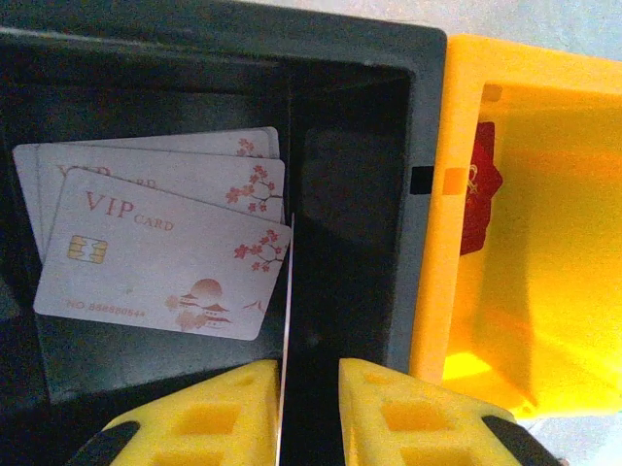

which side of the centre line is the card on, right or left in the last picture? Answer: left
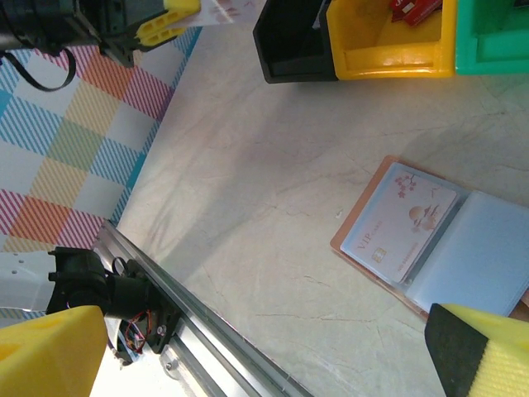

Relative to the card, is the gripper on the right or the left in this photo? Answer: left
